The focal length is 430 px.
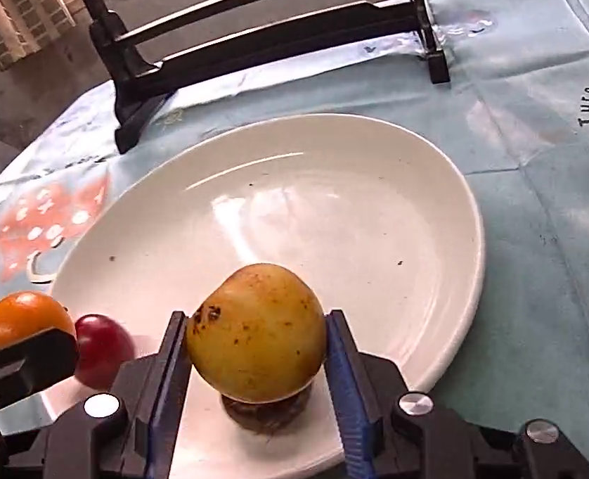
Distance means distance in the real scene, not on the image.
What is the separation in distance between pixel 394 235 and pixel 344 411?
153mm

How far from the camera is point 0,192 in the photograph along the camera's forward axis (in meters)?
0.47

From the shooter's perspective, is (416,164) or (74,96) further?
(74,96)

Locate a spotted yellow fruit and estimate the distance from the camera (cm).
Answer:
[259, 333], 10.4 cm

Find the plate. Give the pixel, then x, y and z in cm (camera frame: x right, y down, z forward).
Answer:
[302,205], at (0.5, -2.2, 27.9)

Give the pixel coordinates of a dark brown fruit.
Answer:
(266, 410)

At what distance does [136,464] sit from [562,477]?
77mm

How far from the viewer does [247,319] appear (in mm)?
106

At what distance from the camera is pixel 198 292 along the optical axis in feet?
0.83

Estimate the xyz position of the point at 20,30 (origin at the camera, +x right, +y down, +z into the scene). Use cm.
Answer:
(-74.7, -57.0, 91.1)

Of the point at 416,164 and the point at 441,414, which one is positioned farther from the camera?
the point at 416,164

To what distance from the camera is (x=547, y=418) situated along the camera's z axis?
0.14 meters

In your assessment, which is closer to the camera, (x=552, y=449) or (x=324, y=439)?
(x=552, y=449)

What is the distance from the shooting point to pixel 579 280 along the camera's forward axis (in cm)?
17.0

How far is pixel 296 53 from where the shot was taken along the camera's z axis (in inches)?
16.81

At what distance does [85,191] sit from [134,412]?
374mm

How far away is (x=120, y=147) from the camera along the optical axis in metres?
0.45

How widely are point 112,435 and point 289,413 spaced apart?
98mm

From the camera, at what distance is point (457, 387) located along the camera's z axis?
6.58 inches

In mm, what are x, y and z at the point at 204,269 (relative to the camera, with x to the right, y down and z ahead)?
(-56, 19, 266)
